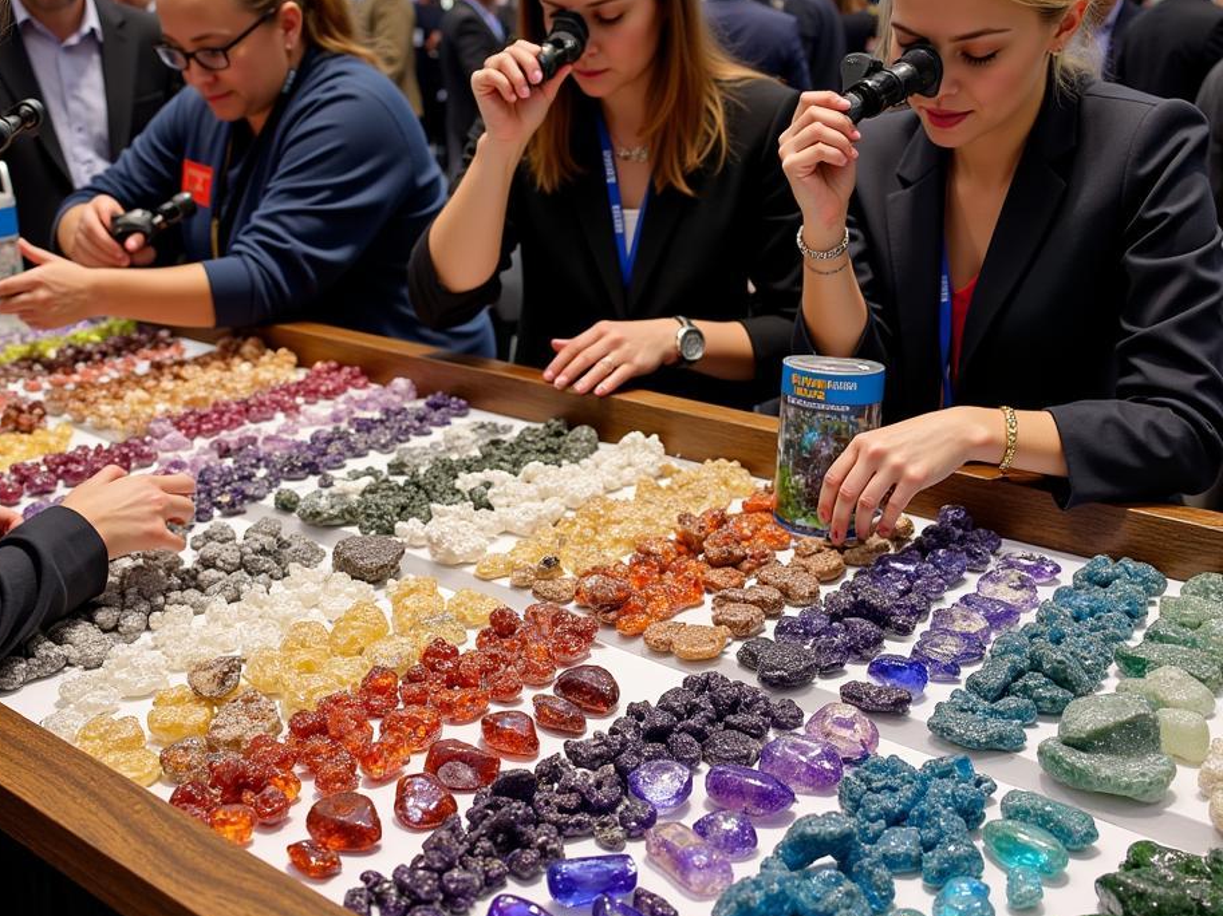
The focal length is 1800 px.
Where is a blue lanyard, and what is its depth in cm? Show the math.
Location: (616, 210)
Edge pixels: (600, 117), (631, 287)
Span in pixels = √((631 − 600)² + (287 − 117)²) = 173 px
True span ≈ 17.0 cm
Distance = focal length × true span ÷ span in pixels = 1800 × 17.0 ÷ 173 = 176.9 cm
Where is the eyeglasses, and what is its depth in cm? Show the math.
Location: (208, 51)
Edge pixels: (161, 63), (277, 11)
Span in pixels = √((277 − 161)² + (63 − 11)²) = 127 px
True span ≈ 13.2 cm
Distance = focal length × true span ÷ span in pixels = 1800 × 13.2 ÷ 127 = 187.1 cm
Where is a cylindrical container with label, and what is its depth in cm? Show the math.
Location: (820, 427)
Edge pixels: (786, 526), (841, 359)
Span in pixels = √((841 − 786)² + (526 − 359)²) = 176 px
True span ≈ 13.0 cm
Distance = focal length × true span ÷ span in pixels = 1800 × 13.0 ÷ 176 = 133.0 cm
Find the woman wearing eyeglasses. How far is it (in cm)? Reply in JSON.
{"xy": [252, 164], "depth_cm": 197.8}
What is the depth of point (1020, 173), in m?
1.443
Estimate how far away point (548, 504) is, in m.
1.438
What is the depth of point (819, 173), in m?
1.454
